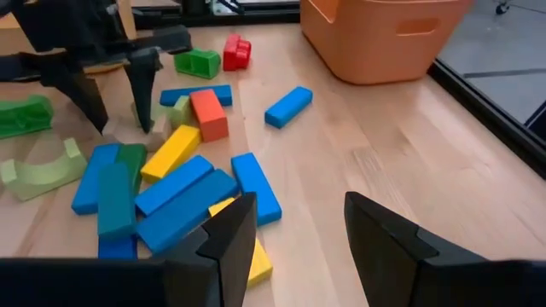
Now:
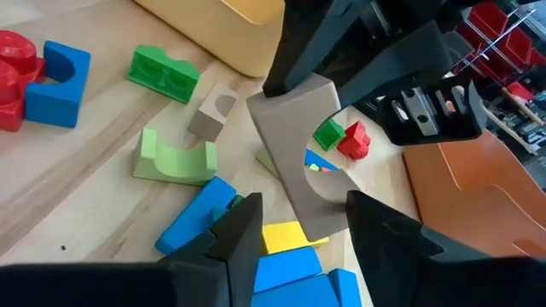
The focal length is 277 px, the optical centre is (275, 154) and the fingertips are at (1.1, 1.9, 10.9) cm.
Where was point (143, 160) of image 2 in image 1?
[11, 185]
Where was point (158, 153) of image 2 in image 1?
[22, 174]
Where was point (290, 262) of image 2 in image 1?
[182, 174]
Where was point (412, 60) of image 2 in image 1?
out of view
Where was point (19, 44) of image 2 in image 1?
out of view
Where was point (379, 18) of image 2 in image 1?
out of view
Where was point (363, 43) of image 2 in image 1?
out of view
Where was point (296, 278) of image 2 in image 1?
[191, 183]
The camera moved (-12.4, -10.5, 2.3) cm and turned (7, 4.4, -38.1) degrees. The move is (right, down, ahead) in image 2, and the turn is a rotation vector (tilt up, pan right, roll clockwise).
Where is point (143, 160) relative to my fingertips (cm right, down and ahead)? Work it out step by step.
In image 1: (11, 185)
Lens distortion: small
With the camera's turn undone = (11, 185) rotated by (-7, -4.4, 38.1) degrees = (3, 32)
Disparity in x = 3 - 143 = -140 px
Pixels from centre = 3 - 275 = -272 px
Depth = (focal length × move right - pixels from centre × move ahead) / disparity = (277 × (-12.4) - (-272) × 2.3) / (-140) = (-3434.8 - (-625.6)) / (-140) = -2809.2 / (-140) = 20.1 cm
Right of the camera = (x - centre x) × depth / focal length = (143 - 275) × 20.1 / 277 = -9.6 cm
Down from the camera = (y - centre y) × depth / focal length = (160 - 154) × 20.1 / 277 = 0.4 cm
Offset = (right, down, depth) - fingertips = (-9.6, 0.4, 20.1) - (1.1, 1.9, 10.9) = (-10.7, -1.5, 9.2) cm
Is that point where the fingertips would close? no
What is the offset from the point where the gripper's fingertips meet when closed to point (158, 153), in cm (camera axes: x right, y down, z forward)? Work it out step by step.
In image 1: (22, 174)
Lens distortion: small
With the camera's turn undone = (22, 174) rotated by (-7, -4.4, 38.1) degrees = (21, 31)
Disparity in x = 21 - 158 = -137 px
Pixels from centre = 21 - 275 = -254 px
Depth = (focal length × move right - pixels from centre × move ahead) / disparity = (277 × (-12.4) - (-254) × 2.3) / (-137) = (-3434.8 - (-584.2)) / (-137) = -2850.6 / (-137) = 20.8 cm
Right of the camera = (x - centre x) × depth / focal length = (158 - 275) × 20.8 / 277 = -8.8 cm
Down from the camera = (y - centre y) × depth / focal length = (153 - 154) × 20.8 / 277 = -0.1 cm
Offset = (right, down, depth) - fingertips = (-8.8, -0.1, 20.8) - (1.1, 1.9, 10.9) = (-9.9, -2.0, 9.9) cm
Is that point where the fingertips would close? no
